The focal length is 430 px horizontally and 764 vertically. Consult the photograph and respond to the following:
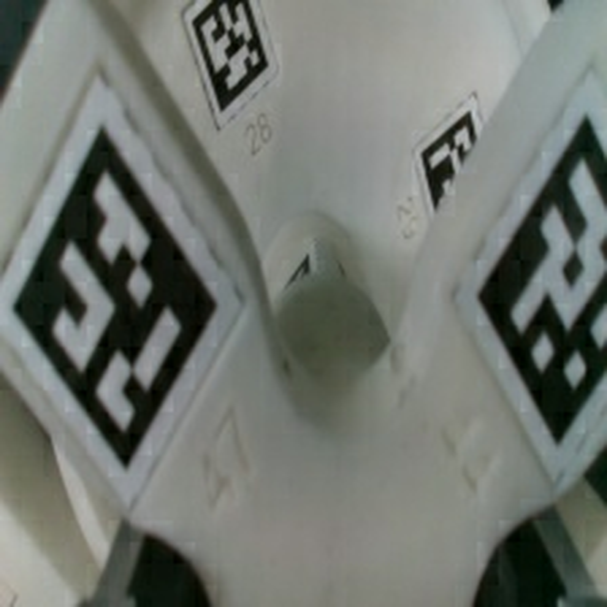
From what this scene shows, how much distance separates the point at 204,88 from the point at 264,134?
23mm

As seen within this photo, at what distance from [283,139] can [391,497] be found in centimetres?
10.4

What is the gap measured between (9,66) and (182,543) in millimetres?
145

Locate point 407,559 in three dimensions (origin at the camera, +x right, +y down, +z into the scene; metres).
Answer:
(0.016, 0.024, 0.071)

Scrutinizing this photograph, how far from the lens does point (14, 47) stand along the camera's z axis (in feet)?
0.512

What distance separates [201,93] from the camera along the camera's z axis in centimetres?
15.3

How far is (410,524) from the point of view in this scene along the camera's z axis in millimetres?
70

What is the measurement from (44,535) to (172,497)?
4.88 inches

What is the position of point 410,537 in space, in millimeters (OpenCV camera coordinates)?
(17, 22, 70)

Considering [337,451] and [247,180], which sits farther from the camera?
[247,180]

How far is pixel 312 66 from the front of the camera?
0.154m

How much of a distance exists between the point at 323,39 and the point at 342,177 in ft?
0.093

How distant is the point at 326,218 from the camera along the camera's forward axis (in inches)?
6.30

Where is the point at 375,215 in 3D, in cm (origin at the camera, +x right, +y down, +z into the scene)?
(2.6, -1.8, 16.2)

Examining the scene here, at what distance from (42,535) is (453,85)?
178mm

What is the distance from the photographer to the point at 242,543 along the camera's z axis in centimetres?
6.9

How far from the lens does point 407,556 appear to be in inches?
2.78

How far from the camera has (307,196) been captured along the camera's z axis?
160 mm

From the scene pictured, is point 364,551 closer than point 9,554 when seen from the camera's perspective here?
Yes

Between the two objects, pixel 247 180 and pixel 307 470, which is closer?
pixel 307 470

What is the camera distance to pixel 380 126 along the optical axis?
0.158 metres
